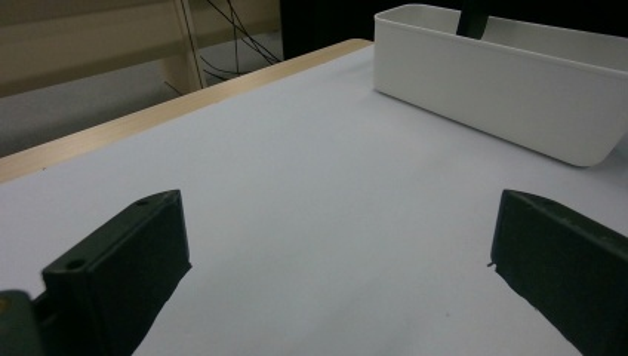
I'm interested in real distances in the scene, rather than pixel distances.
direct distance the point at <129, 95>–the point at <461, 98>: 2057 millimetres
depth of the point at <570, 89>: 279 millimetres
lens-to-point at <188, 103> distance: 460 millimetres
shallower of the point at <422, 338> and the point at <129, 95>: the point at <422, 338>
3D dist the point at <188, 103> to the point at <570, 89>: 444 millimetres
3D distance between the point at <573, 198> and the point at <422, 338>: 204 millimetres
closer one (the point at <57, 254>, the point at <573, 198>): the point at <57, 254>
depth reading for the point at <461, 98>: 351 millimetres
